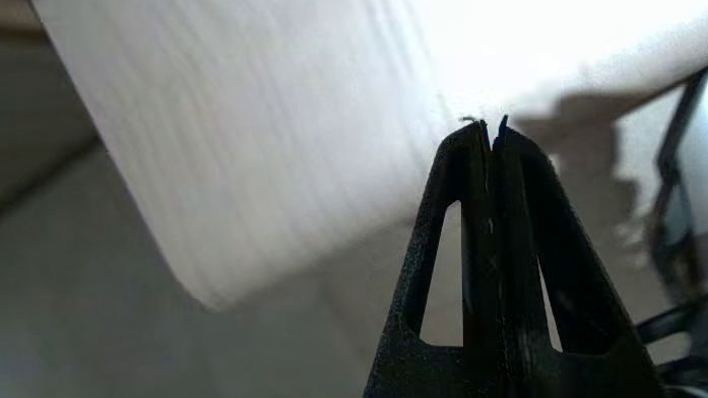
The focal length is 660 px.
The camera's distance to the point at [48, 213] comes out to 1.35 meters.
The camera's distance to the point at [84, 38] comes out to 0.38 meters.
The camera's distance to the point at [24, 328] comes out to 1.42 meters.
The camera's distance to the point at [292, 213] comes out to 0.36 meters.
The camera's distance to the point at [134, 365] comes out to 1.36 meters.
